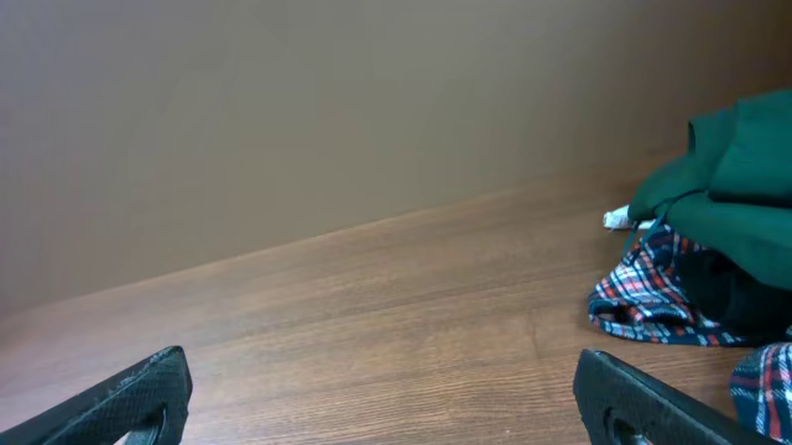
From the fingertips, the distance to the green cloth at column 733, row 216 comes to 28.8 cm.
